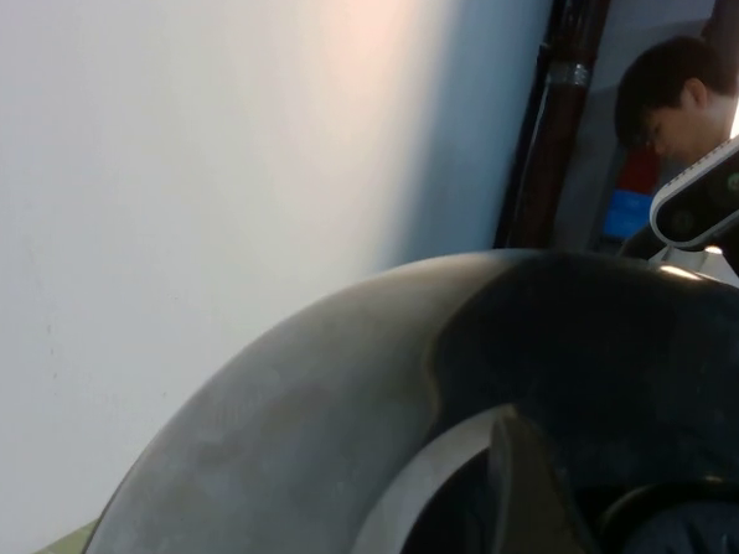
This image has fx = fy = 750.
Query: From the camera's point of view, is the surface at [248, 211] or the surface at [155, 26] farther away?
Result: The surface at [248, 211].
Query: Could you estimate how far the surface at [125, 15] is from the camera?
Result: About 667mm.
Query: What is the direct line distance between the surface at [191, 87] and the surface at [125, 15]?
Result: About 120mm.
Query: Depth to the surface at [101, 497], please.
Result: About 819mm.
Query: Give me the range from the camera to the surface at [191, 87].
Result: About 778mm.
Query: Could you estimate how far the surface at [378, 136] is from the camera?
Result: About 1232mm.
